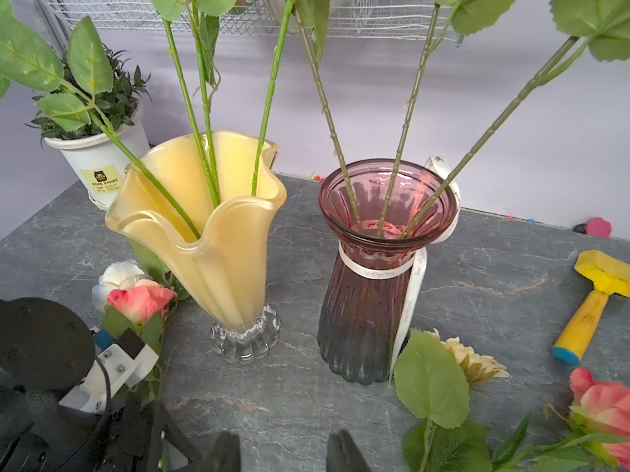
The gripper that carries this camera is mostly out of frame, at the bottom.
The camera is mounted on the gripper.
Query: Does the yellow vase appear on the left or right relative to the tool tip?
Result: Left.
Query: From the camera, how far is the yellow vase? Write numbers in words.
Result: Ten inches.
